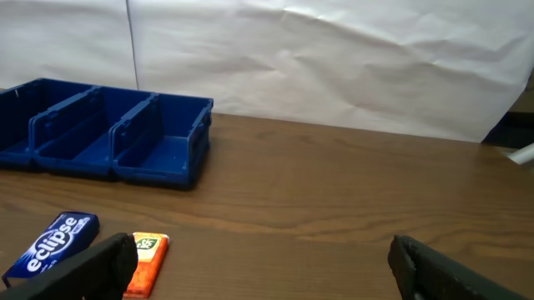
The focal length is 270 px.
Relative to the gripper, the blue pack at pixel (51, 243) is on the left.
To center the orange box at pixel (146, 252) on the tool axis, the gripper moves 0.117 metres left and 0.135 metres down.
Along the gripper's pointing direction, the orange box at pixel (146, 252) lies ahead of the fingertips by 0.109 metres.
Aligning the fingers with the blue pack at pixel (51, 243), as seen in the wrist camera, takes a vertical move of 0.119 metres down.
